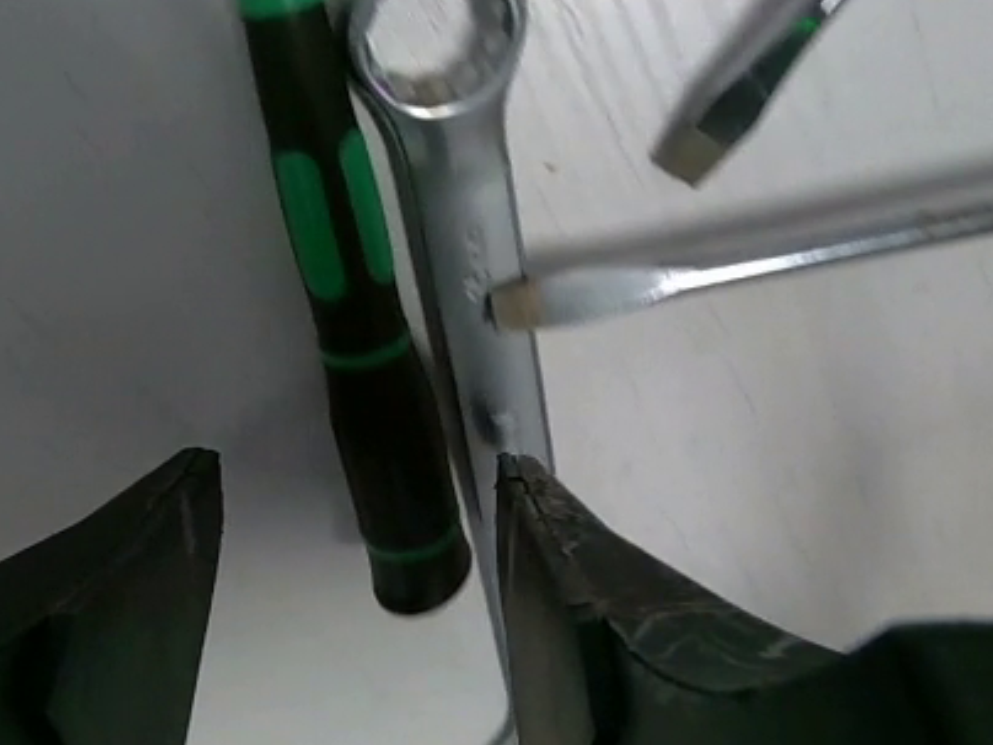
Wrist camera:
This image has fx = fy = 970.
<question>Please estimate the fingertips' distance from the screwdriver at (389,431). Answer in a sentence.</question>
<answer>From the end effector fingertips to the screwdriver at (389,431) it is 0.5 inches.</answer>
